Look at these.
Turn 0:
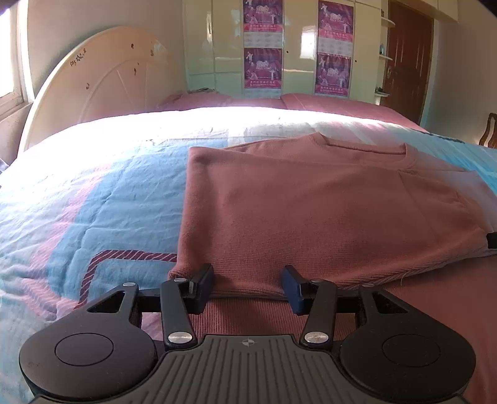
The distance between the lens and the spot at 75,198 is 22.6 cm.
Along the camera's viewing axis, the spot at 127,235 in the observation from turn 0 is 18.4 cm out.
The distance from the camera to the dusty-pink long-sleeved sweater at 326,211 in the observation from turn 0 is 18.4 cm.
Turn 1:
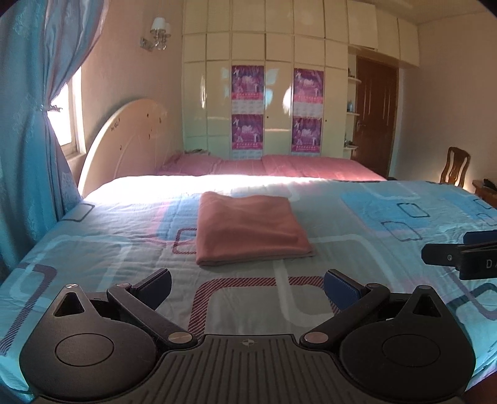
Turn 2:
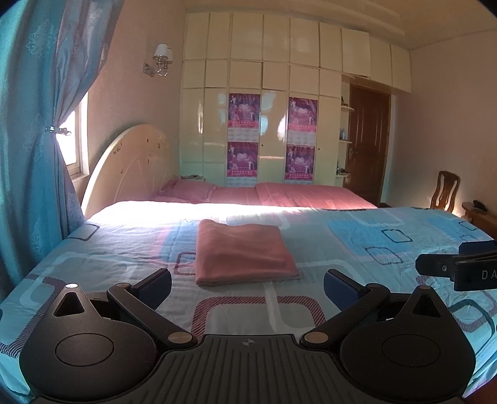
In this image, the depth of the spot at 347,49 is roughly 236.4 cm.
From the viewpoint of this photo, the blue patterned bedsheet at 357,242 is 72.9 cm away.
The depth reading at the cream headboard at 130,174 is 137.5 cm.
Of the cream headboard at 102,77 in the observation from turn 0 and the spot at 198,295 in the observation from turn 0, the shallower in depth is the spot at 198,295 in the observation from turn 0.
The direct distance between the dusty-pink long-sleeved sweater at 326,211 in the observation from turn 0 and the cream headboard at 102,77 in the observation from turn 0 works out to 109.7 cm.
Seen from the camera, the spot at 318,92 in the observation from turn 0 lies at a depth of 218.3 cm.
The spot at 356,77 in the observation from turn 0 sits 204.2 cm from the camera.
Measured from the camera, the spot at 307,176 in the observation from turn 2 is 306.3 cm away.
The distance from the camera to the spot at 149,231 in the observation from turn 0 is 18.9 cm.
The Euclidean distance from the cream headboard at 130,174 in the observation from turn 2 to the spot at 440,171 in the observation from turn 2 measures 351.5 cm.
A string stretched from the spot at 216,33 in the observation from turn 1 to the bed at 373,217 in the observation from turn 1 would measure 269.0 cm.
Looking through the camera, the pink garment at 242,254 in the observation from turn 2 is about 63.1 cm away.
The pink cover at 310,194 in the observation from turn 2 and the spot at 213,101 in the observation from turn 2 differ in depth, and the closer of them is the pink cover at 310,194 in the observation from turn 2.
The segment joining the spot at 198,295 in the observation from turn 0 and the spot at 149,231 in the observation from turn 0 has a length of 11.4 cm.
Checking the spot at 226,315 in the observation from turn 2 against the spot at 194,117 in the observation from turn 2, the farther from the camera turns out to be the spot at 194,117 in the observation from turn 2.
